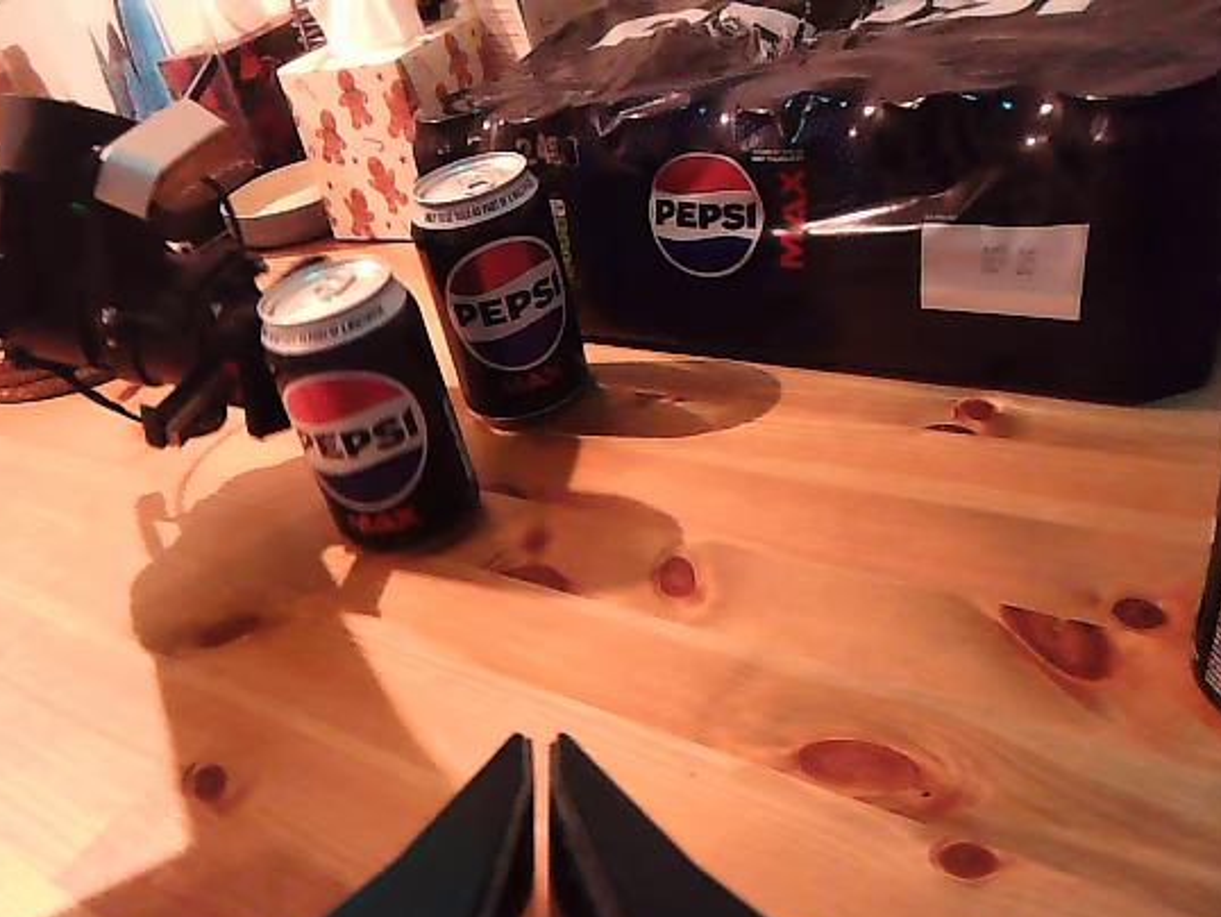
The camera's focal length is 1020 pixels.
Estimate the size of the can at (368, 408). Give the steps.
True size: about 12.4 cm
Edges: (317, 259), (416, 546)
Size in pixels = sqrt((416 - 317)^2 + (546 - 259)^2) = 304 px
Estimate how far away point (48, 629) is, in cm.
47.2
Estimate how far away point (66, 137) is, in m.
0.423
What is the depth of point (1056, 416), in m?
0.410
